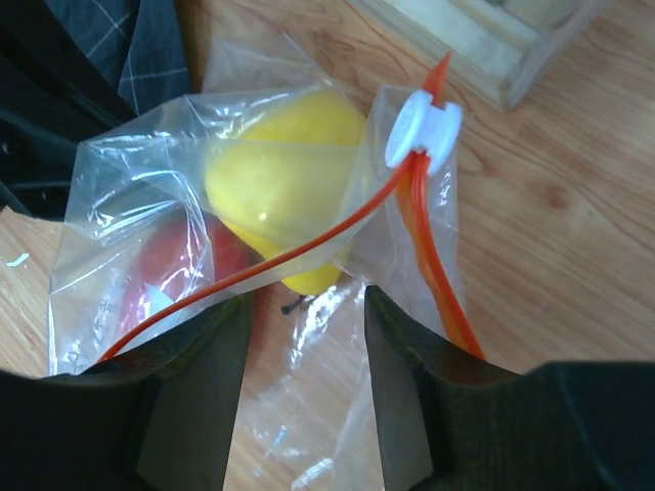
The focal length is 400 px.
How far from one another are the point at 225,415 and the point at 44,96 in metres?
0.133

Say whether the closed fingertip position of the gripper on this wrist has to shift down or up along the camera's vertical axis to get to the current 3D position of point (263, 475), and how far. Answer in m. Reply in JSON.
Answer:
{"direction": "down", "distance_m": 0.121}

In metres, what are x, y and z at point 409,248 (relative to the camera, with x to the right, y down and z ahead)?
(0.039, 0.002, 0.181)

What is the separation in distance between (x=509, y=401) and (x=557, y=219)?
14.1 cm

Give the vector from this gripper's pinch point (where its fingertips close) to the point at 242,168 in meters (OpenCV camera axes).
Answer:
(-0.026, -0.049, 0.006)

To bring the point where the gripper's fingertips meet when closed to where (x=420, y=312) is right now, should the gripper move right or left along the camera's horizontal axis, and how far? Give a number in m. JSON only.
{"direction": "right", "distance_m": 0.050}

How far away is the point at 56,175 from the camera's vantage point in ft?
0.552

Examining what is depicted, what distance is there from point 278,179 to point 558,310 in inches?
4.95

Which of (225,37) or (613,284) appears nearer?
(613,284)

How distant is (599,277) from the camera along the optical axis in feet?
0.509

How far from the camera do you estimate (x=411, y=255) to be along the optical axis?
0.180 m

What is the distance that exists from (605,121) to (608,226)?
40 millimetres

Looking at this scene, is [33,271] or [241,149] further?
[33,271]

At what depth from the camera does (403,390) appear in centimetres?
7.8

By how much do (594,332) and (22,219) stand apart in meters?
0.386

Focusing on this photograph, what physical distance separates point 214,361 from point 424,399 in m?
0.055

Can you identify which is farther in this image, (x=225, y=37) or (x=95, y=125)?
(x=225, y=37)

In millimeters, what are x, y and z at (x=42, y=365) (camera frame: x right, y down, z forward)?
(-233, 102, 325)

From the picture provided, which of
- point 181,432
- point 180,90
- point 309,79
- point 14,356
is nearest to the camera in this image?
point 181,432

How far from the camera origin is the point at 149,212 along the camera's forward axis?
173 millimetres

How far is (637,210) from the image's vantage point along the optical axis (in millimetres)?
148

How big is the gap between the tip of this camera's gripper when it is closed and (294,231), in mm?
25

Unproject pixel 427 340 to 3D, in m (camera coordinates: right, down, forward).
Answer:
(0.024, 0.023, 0.093)

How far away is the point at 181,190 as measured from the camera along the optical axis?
16.5cm

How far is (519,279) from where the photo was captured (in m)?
0.167

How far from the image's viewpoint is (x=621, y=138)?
14.7 centimetres

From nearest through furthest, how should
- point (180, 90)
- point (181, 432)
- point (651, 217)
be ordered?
point (181, 432) → point (651, 217) → point (180, 90)
